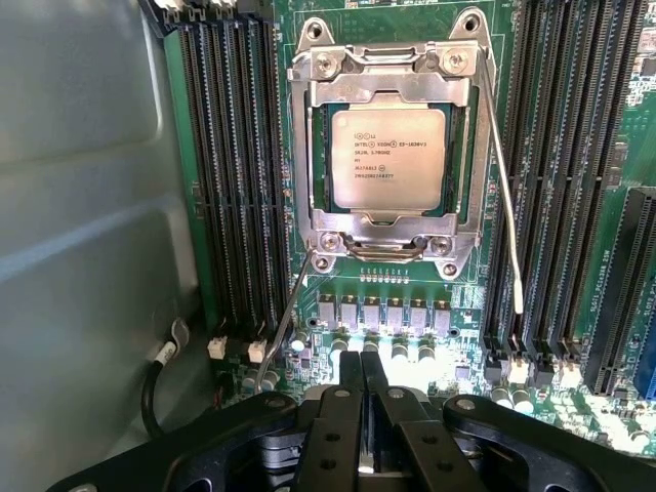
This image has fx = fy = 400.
* **grip width for the cpu @ (387, 148):** 4.4 cm.
